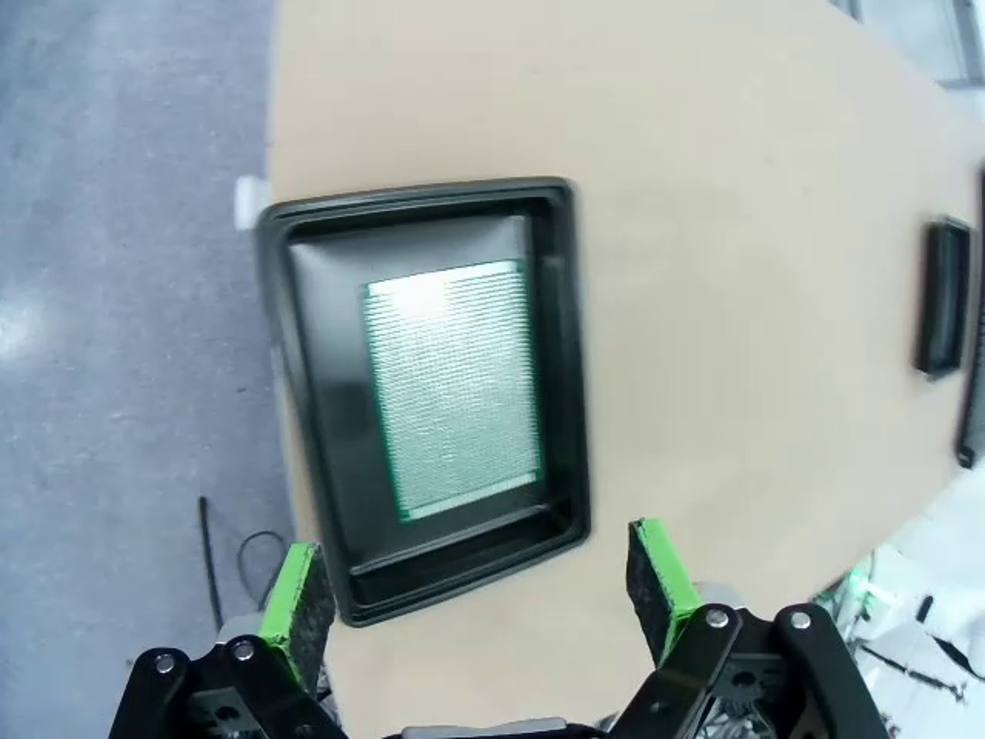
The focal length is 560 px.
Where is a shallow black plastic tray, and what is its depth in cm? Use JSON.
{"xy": [327, 247], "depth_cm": 22.8}
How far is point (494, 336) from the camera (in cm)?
27.2
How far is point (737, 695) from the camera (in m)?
0.090
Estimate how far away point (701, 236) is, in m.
0.320
